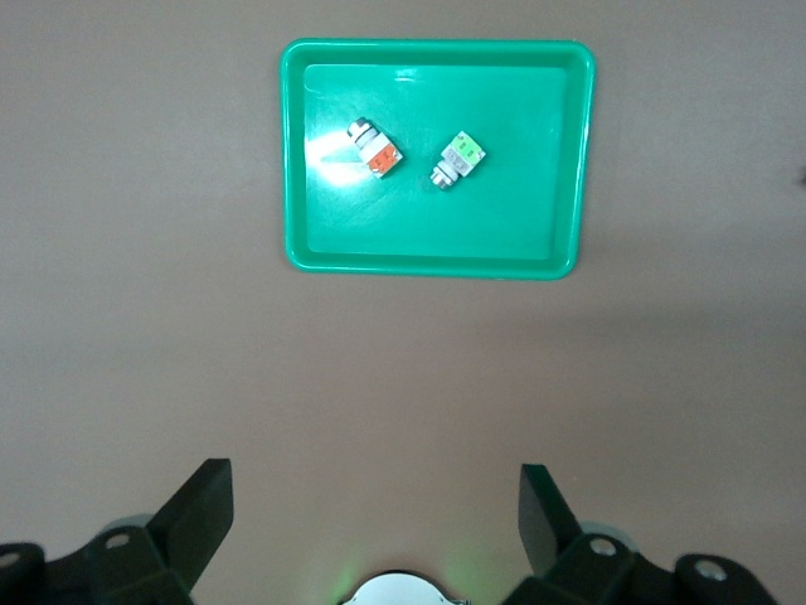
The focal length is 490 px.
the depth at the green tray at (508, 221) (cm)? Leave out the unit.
57.3
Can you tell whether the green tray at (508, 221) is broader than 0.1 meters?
Yep.
